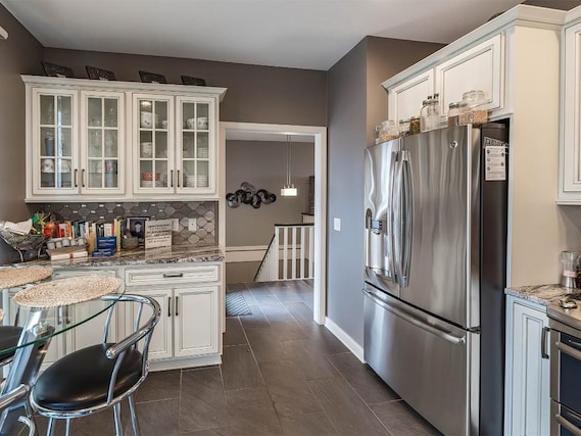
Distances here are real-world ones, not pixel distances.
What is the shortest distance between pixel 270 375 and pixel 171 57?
304 cm

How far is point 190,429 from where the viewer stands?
7.77 ft

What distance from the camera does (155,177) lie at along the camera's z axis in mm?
3425

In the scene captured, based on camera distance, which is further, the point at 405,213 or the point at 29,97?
the point at 29,97

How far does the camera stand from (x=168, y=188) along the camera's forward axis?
11.2 ft

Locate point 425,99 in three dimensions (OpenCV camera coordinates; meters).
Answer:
(0.95, -0.83, 2.71)

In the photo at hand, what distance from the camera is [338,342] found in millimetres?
3748

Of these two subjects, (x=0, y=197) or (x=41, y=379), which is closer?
(x=41, y=379)

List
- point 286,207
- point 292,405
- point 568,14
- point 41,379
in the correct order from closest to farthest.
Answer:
1. point 41,379
2. point 568,14
3. point 292,405
4. point 286,207

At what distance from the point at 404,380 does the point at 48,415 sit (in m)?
2.04

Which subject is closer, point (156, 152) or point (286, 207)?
point (156, 152)

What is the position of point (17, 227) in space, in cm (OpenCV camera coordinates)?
(-195, 7, 280)

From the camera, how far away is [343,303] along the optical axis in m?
3.75

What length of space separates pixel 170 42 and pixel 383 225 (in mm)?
2422

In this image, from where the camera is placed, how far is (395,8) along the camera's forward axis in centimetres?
277

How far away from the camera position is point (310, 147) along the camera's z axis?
9.08 m

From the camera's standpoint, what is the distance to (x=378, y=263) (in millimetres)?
2889

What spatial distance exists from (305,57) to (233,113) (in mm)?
901

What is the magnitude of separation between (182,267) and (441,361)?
2.01 m

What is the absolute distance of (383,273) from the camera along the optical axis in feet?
9.25

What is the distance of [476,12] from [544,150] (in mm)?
1385

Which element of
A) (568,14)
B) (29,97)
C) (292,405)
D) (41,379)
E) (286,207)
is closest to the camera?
(41,379)

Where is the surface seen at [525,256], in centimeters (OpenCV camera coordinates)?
(127, 21, 207)
